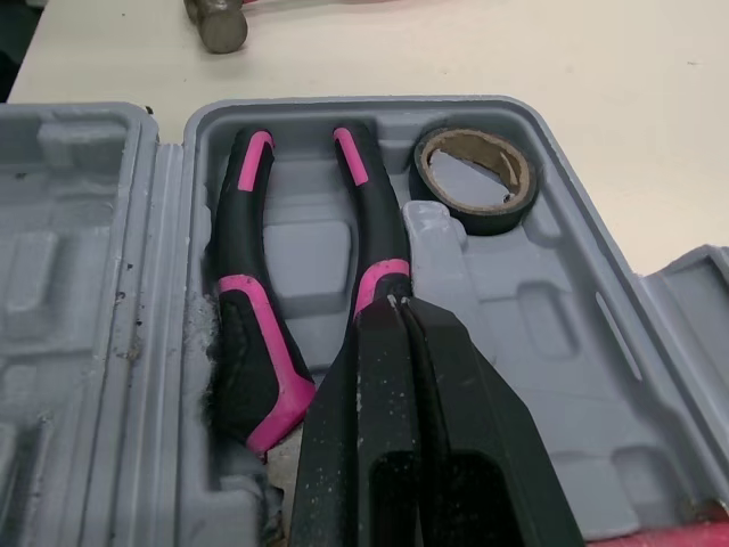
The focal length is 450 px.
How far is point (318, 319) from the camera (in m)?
0.121
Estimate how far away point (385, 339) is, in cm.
7.4
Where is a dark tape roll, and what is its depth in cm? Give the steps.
Location: (472, 145)
Opposite edges: (418, 143), (526, 211)
Apparent size = sqrt((526 - 418)^2 + (211 - 143)^2) = 128 px
Physical size ≈ 4.2 cm
Depth = focal length * physical size / apparent size = 450 * 4.2 / 128 = 14.8 cm
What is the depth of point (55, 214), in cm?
13.1
